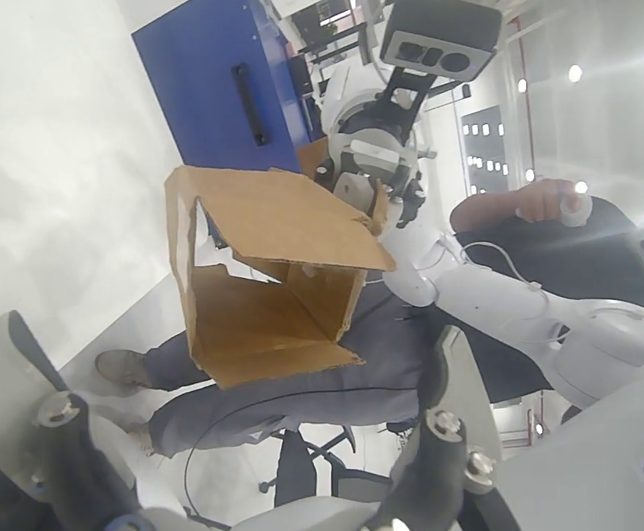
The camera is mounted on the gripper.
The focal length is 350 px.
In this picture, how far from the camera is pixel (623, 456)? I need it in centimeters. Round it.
Roughly 27 centimeters from the viewpoint.
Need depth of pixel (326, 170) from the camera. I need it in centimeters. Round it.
I'd say 28 centimeters.
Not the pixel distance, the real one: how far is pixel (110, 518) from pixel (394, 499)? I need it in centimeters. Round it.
~6 centimeters
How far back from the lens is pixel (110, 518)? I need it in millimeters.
Its depth is about 52 millimeters.
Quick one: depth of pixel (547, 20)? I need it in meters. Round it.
It's roughly 5.92 meters from the lens.
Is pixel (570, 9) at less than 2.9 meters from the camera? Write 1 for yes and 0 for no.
0
